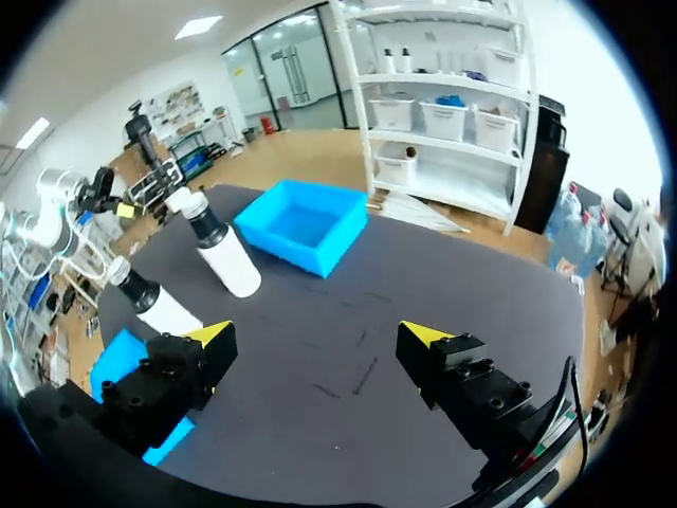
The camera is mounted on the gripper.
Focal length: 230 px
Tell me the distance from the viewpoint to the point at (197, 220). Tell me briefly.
Seen from the camera, the point at (197, 220) lies at a depth of 10.8 in.
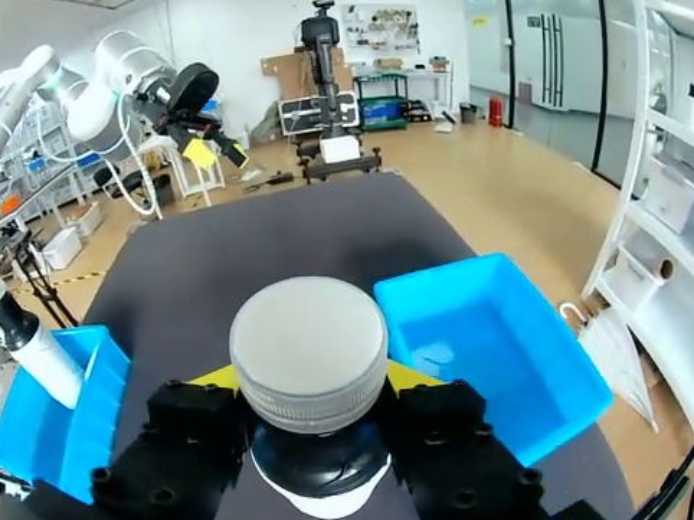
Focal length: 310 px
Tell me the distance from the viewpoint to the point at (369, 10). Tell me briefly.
Seen from the camera, the point at (369, 10) lies at a depth of 124.7 in.
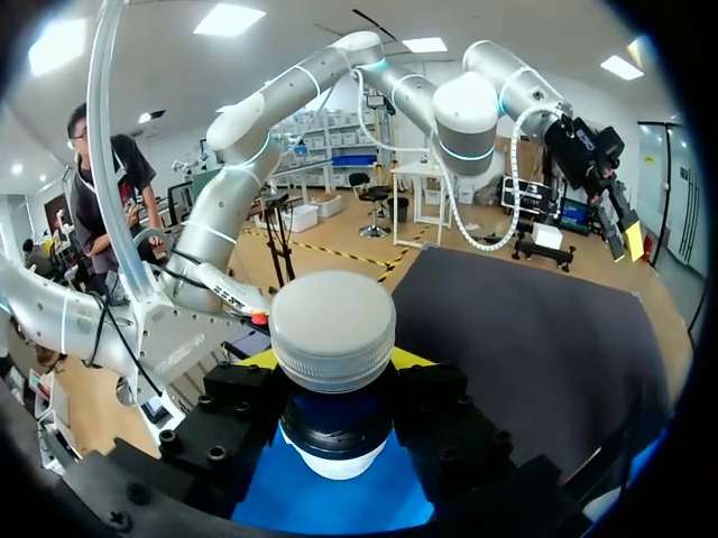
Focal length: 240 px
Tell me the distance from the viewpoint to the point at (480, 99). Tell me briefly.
Seen from the camera, the point at (480, 99) lies at a depth of 9.0 in.
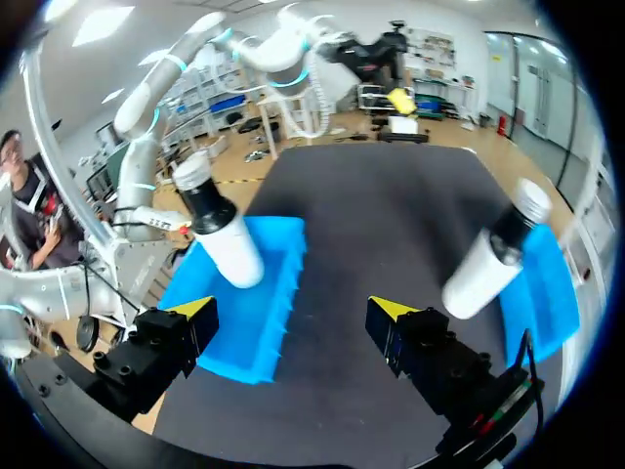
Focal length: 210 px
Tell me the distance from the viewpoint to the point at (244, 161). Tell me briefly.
Seen from the camera, the point at (244, 161) lies at a depth of 97.6 in.
